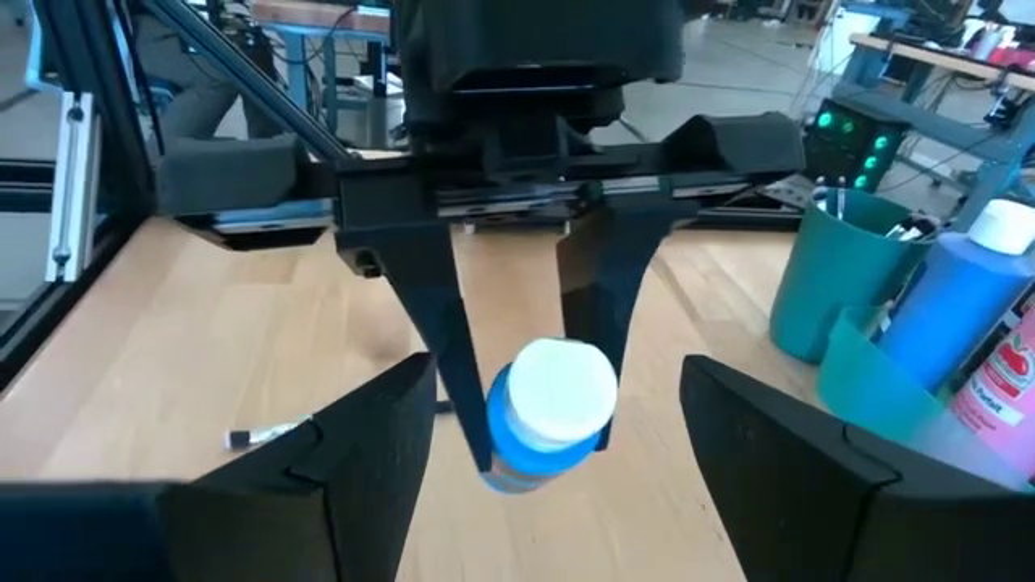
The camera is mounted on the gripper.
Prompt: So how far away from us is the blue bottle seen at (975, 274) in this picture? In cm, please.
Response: 29.6 cm

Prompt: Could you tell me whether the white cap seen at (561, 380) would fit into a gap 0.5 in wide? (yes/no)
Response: no

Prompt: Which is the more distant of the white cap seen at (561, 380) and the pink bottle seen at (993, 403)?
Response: the pink bottle

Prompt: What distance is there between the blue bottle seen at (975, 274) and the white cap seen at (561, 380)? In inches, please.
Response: 12.0 in

